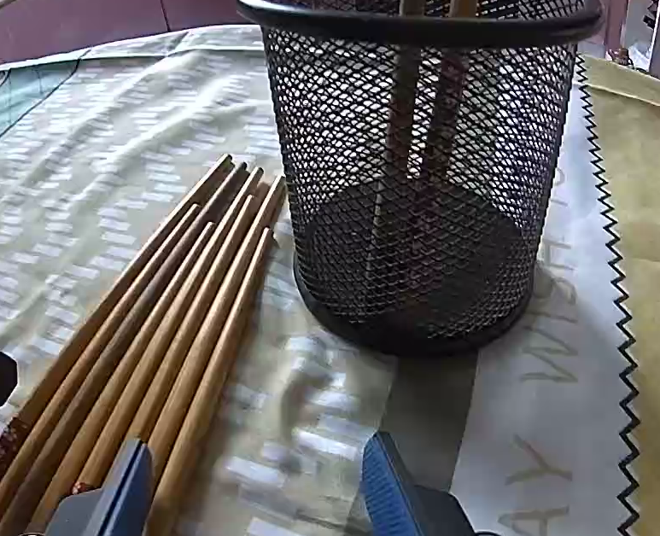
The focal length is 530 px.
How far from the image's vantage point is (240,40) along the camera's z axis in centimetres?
32.7

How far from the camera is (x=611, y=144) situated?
0.755ft

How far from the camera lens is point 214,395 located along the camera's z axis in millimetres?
141

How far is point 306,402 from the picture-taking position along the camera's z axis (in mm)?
141

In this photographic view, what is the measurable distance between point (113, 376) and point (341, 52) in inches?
4.41

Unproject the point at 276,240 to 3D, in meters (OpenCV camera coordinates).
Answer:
(-0.019, -0.010, 0.190)

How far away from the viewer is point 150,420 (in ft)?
0.441

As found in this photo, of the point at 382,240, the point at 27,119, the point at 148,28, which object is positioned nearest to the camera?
the point at 382,240

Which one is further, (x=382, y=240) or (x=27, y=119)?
(x=27, y=119)

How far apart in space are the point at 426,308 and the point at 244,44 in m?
0.254

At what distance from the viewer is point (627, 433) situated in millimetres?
127

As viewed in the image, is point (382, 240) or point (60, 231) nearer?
point (382, 240)

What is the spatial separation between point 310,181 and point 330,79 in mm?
33

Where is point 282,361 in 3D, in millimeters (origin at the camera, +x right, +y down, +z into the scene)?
(-14, 27, 152)

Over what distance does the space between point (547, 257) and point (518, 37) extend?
110mm

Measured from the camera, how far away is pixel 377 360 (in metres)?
0.151

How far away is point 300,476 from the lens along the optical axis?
12.6 cm

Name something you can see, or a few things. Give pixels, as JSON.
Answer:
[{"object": "mesh holder", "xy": [417, 141]}]
